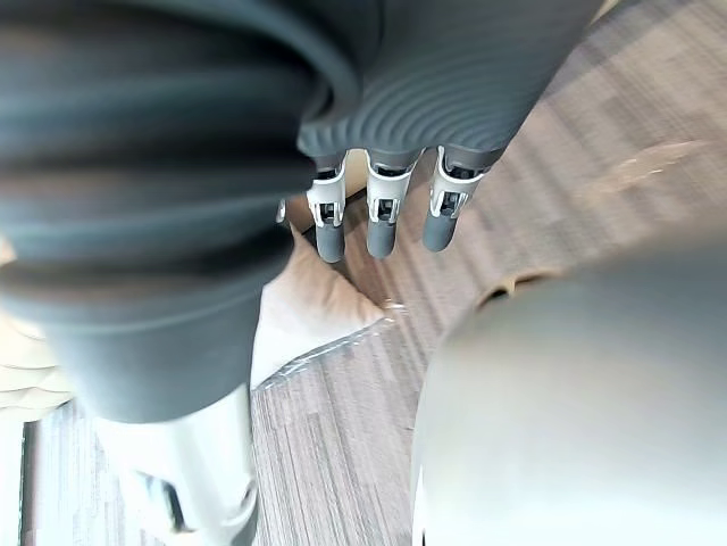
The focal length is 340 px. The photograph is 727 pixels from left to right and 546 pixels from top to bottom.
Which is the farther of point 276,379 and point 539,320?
point 276,379

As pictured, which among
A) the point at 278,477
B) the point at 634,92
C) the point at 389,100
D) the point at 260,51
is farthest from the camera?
the point at 278,477

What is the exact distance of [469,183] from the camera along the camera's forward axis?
142mm

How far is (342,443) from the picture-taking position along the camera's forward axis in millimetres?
708

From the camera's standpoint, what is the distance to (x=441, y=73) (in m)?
0.064

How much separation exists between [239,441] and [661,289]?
3.32 inches

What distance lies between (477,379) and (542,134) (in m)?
0.658

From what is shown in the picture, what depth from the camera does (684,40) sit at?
509mm

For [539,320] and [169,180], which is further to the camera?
[539,320]

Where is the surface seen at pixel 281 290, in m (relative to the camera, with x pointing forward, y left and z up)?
(0.649, 0.138, -0.006)

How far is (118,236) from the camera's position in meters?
0.046

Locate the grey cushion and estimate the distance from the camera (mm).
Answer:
(312, 311), 702 mm

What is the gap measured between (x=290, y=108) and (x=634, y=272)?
6.9cm

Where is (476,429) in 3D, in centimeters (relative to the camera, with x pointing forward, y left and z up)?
(7.7, -2.7, -3.2)

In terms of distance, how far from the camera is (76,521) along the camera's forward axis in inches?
46.11

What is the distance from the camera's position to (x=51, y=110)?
35mm

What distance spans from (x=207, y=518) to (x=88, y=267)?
4.9cm

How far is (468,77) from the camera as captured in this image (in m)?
0.069
